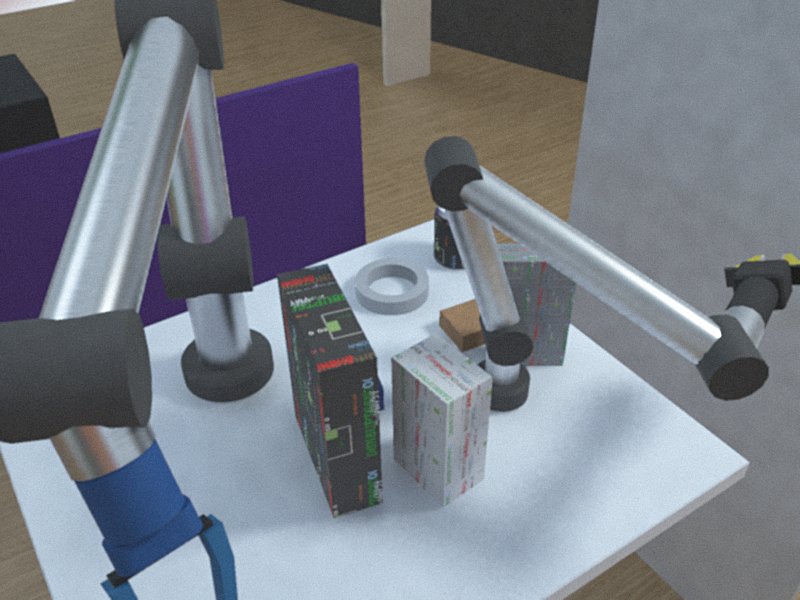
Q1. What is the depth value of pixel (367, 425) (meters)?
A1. 0.81 m

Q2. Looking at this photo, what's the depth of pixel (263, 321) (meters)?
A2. 1.15 m

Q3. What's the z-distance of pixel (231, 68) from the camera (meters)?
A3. 3.99 m

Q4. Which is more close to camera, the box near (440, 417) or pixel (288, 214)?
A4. the box near (440, 417)

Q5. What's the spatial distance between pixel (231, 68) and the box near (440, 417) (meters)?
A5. 3.52 m

